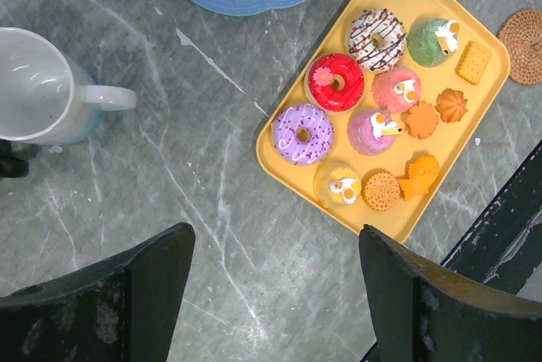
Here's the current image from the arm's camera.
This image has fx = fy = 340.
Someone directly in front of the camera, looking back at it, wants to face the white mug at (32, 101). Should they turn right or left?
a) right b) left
a
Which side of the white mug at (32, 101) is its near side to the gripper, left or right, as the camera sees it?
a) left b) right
b
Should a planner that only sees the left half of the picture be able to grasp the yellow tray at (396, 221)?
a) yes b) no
b
